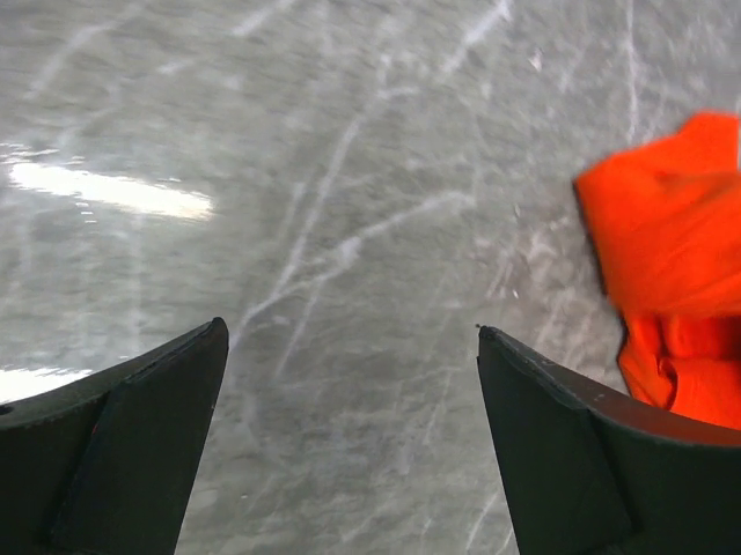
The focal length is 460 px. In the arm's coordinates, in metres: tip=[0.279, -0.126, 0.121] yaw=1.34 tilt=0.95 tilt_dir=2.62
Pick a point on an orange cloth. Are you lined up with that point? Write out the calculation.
Orange cloth: pixel (660, 201)
Spot straight below the gripper: (285, 313)
Offset right in the image ≈ 0.234 m
Offset up in the image ≈ 0.072 m
Image right, in the arm's axes = (cos(yaw), sin(yaw)) = (cos(1.34), sin(1.34)) = (0.229, 0.973)
Image up, in the arm's axes = (-sin(yaw), cos(yaw)) = (-0.973, 0.229)
Move = offset right × image right + offset up × image up = 0.234 × (0.229, 0.973) + 0.072 × (-0.973, 0.229) = (-0.016, 0.244) m
New position = tip + move = (0.279, -0.126) + (-0.016, 0.244) = (0.263, 0.118) m
Length of the move = √((-0.016)² + 0.244²) = 0.245 m
Lined up (within 0.02 m)? 0.245 ≥ 0.02, so no
